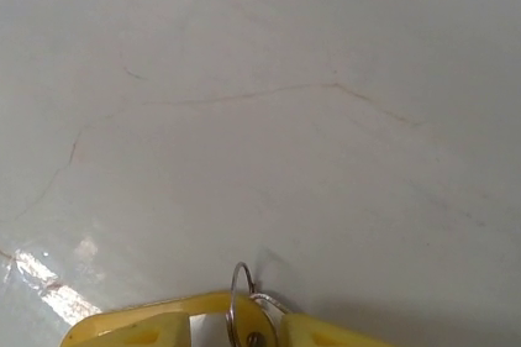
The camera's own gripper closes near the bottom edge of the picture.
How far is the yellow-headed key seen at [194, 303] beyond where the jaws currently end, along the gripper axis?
~0.9 cm.

